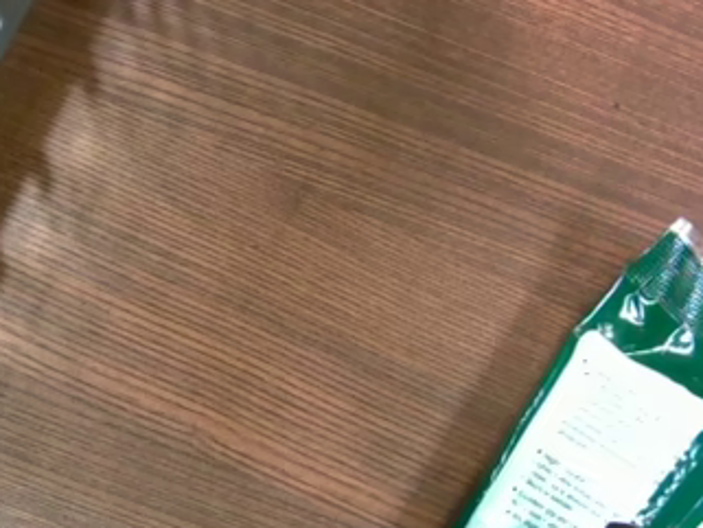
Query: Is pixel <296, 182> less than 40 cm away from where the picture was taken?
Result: yes
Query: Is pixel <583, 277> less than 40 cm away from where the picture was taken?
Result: yes
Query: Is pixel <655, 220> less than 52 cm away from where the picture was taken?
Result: yes
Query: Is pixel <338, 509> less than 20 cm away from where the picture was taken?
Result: no
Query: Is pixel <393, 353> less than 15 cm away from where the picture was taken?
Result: no
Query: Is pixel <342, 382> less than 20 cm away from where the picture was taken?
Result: no
